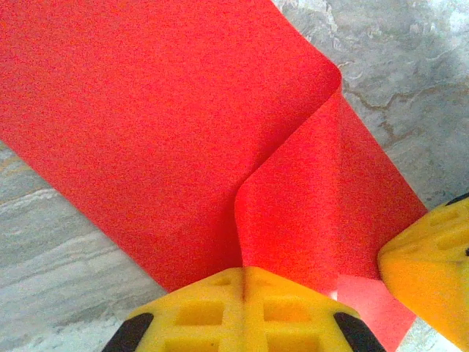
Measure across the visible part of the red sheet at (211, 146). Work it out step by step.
Physical size ≈ 12.5 cm
Endpoints: (10, 146), (378, 146)
Apparent size = 378 - 10 = 368 px
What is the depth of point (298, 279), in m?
0.10
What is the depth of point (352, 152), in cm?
11.2
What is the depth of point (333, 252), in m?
0.10
